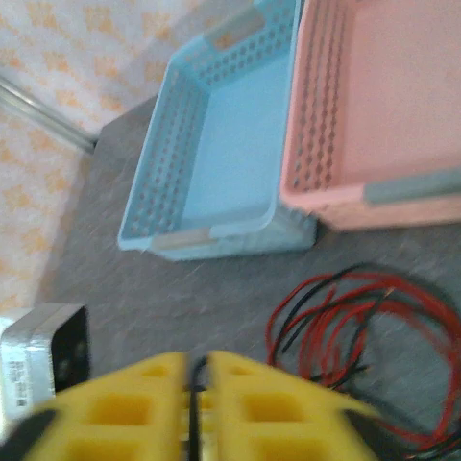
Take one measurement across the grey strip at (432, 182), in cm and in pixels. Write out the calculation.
Actual size ≈ 1.3 cm
Opposite edges: (431, 173), (435, 196)
Apparent size = √((435 - 431)² + (196 - 173)²) = 23 px
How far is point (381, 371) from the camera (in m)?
0.27
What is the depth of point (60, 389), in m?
0.16
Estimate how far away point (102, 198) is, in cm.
69.0
